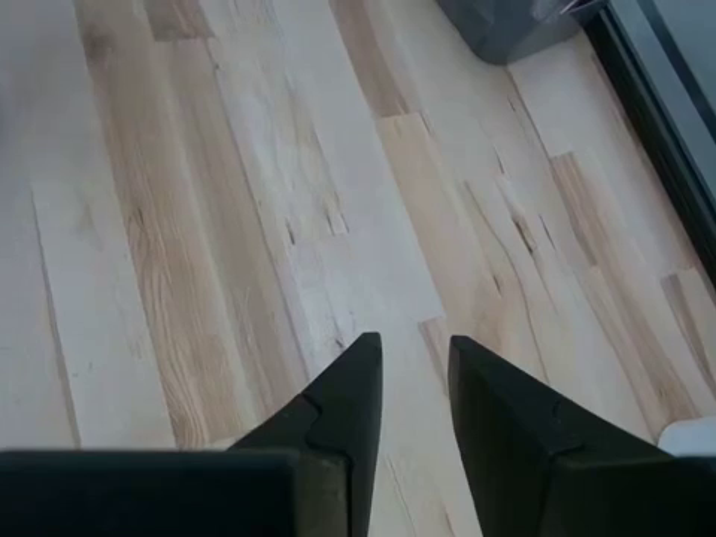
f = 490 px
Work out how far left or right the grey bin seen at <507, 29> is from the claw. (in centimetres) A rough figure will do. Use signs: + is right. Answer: +9
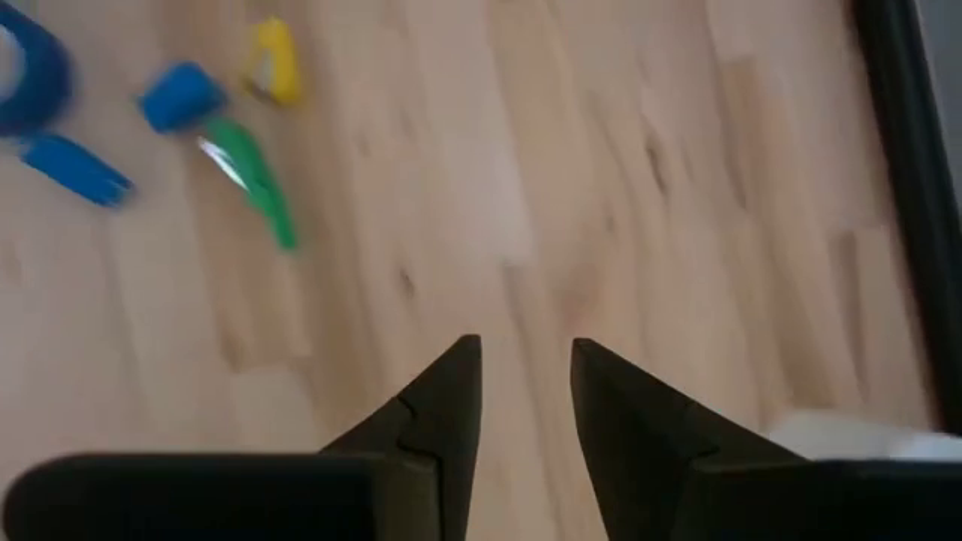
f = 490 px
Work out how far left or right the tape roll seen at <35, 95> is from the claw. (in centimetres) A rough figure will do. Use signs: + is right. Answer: -22
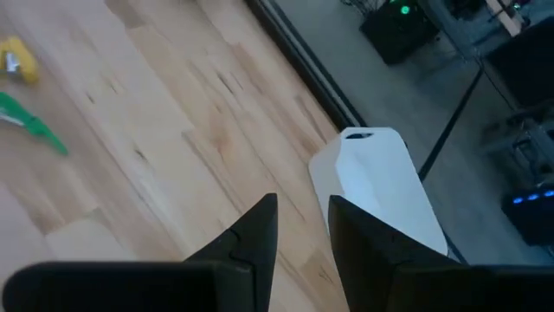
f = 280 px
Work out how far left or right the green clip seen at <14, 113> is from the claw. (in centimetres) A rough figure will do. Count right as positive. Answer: -24
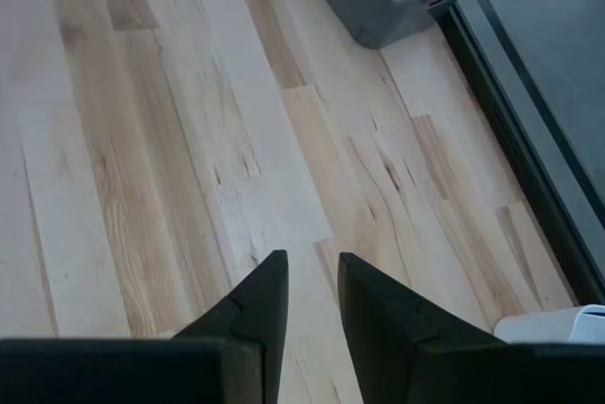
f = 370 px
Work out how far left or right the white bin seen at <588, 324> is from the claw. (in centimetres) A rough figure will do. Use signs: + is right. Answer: +24
